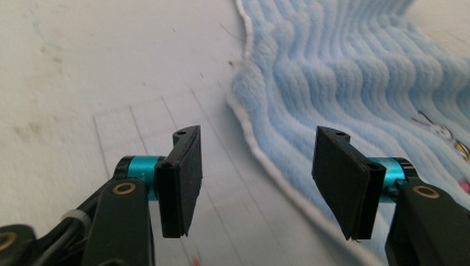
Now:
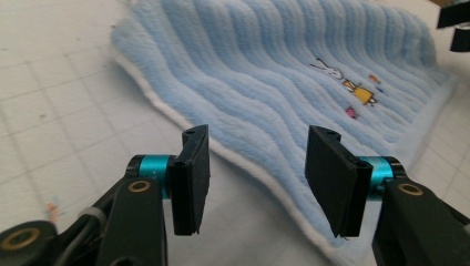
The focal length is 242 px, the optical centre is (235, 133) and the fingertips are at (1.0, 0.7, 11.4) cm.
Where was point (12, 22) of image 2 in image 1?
[148, 57]
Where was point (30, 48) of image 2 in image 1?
[163, 83]
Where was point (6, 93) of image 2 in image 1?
[147, 129]
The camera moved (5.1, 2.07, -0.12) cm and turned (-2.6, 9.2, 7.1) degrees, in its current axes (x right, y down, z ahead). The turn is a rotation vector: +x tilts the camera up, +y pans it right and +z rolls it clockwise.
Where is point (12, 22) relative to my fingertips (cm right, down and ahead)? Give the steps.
Same point in image 1: (148, 57)
Lens distortion: small
With the camera's turn undone = (148, 57) rotated by (2.6, -9.2, -7.1) degrees = (89, 53)
Disparity in x = 89 − 12 = 77 px
Pixels from centre = 89 − 235 = -146 px
Depth = (focal length × move right − pixels from centre × move ahead) ÷ disparity = (242 × 5.1 − (-146) × (-0.12)) ÷ 77 = (1234.2 − 17.52) ÷ 77 = 1216.68 ÷ 77 = 15.8 cm
Right of the camera = (x − centre x) × depth ÷ focal length = (12 − 235) × 15.8 ÷ 242 = -14.6 cm
Down from the camera = (y − centre y) × depth ÷ focal length = (22 − 133) × 15.8 ÷ 242 = -7.2 cm
From the fingertips = (right, down, depth) − fingertips = (-14.6, -7.2, 15.8) − (1.0, 0.7, 11.4) = (-15.6, -7.9, 4.4) cm
Would the fingertips close on that exact spot? no
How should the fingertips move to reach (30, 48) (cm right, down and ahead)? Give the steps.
Same point in image 1: (163, 83)
Lens distortion: small
With the camera's turn undone = (163, 83) rotated by (2.6, -9.2, -7.1) degrees = (110, 80)
Disparity in x = 110 − 30 = 80 px
Pixels from centre = 110 − 235 = -125 px
Depth = (focal length × move right − pixels from centre × move ahead) ÷ disparity = (242 × 5.1 − (-125) × (-0.12)) ÷ 80 = (1234.2 − 15) ÷ 80 = 1219.2 ÷ 80 = 15.2 cm
Right of the camera = (x − centre x) × depth ÷ focal length = (30 − 235) × 15.2 ÷ 242 = -12.9 cm
Down from the camera = (y − centre y) × depth ÷ focal length = (48 − 133) × 15.2 ÷ 242 = -5.3 cm
From the fingertips = (right, down, depth) − fingertips = (-12.9, -5.3, 15.2) − (1.0, 0.7, 11.4) = (-13.9, -6.0, 3.8) cm
Would the fingertips close on that exact spot? no
